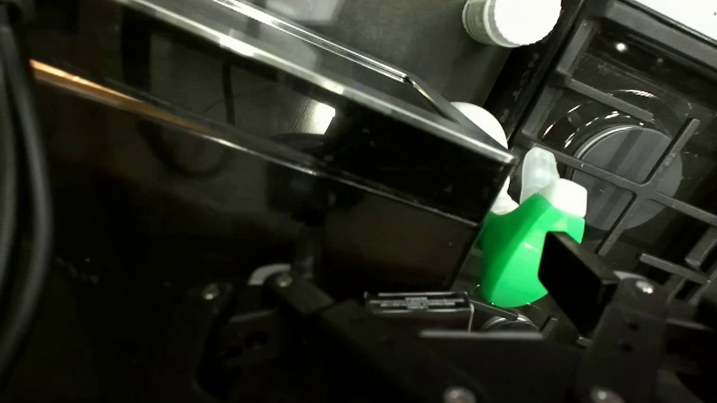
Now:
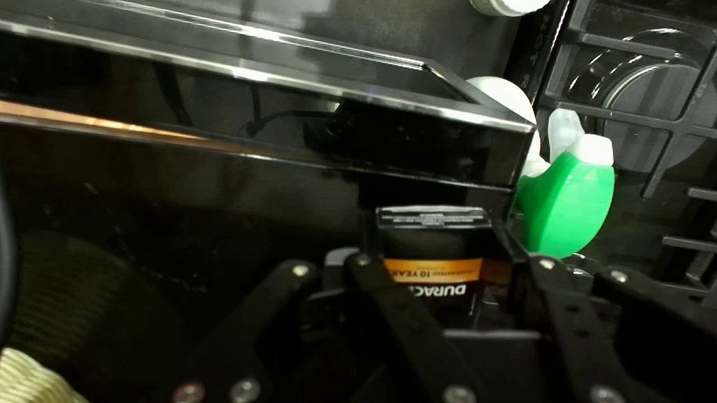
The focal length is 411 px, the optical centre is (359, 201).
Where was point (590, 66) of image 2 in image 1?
[568, 114]
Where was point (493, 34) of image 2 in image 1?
[480, 63]
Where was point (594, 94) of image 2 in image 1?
[567, 143]
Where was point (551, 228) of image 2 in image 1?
[509, 273]
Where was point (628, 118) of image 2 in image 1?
[597, 173]
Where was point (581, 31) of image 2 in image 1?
[568, 75]
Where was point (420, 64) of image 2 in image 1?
[402, 75]
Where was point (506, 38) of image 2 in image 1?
[492, 69]
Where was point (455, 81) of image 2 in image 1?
[435, 99]
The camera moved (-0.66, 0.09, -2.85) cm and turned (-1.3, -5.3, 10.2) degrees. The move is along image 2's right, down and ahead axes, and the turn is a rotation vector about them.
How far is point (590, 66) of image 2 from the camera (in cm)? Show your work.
Match in image 1: (568, 114)
Lens distortion: small
Without the rotation = (568, 114) rotated by (1.3, 5.3, -10.2) degrees = (599, 58)
Disparity in x = 599 - 590 = 9 px, too small to triangulate
Depth by eye ≈ 41.3 cm
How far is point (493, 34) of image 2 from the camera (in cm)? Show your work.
Match in image 1: (480, 63)
Lens distortion: small
Without the rotation = (480, 63) rotated by (1.3, 5.3, -10.2) degrees = (495, 25)
Disparity in y = 25 - 34 = -9 px, too small to triangulate
Depth by eye ≈ 45.4 cm
